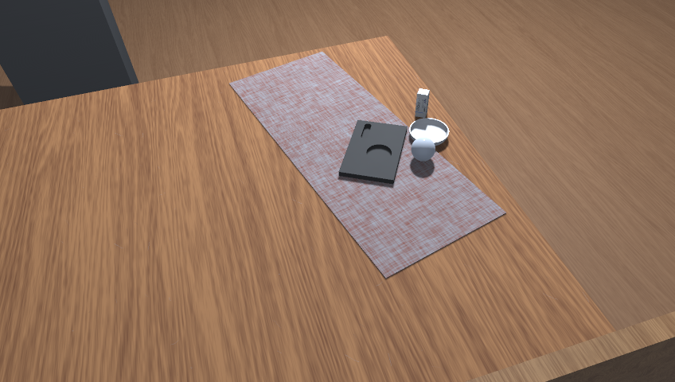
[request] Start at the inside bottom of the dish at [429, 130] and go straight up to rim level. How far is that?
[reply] 1.0 cm
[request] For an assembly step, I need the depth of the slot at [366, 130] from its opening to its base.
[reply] 0.8 cm
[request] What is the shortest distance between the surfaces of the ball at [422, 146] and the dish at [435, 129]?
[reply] 0.9 cm
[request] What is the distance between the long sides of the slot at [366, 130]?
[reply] 1.3 cm
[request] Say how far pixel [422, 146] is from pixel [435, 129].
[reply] 10.3 cm
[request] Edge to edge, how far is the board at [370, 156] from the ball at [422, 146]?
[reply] 1.9 cm
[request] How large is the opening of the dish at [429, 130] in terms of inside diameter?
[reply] 7.0 cm
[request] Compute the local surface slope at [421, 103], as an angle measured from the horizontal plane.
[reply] 90°
